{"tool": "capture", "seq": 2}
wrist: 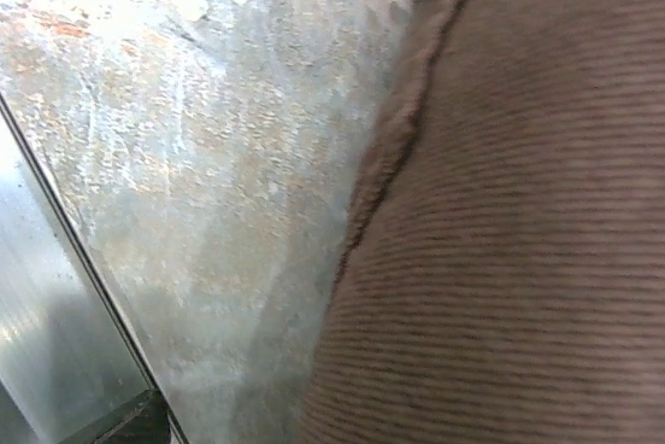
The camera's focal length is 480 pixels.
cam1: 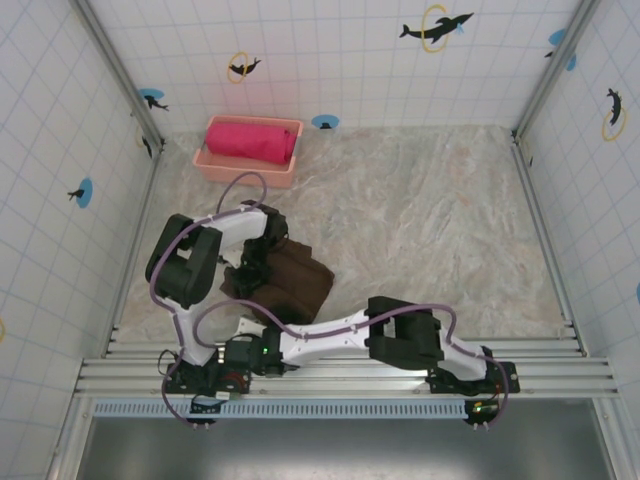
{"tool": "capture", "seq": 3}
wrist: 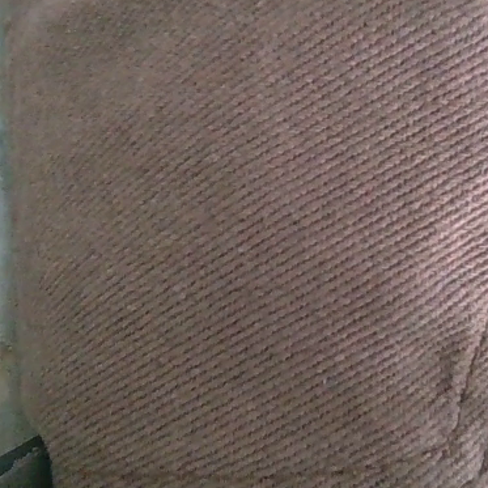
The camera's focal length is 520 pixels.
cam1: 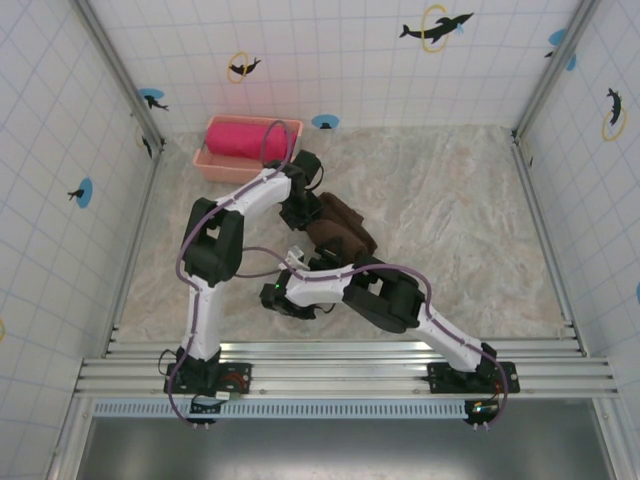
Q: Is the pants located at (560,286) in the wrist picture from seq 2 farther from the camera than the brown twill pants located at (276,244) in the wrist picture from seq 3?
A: no
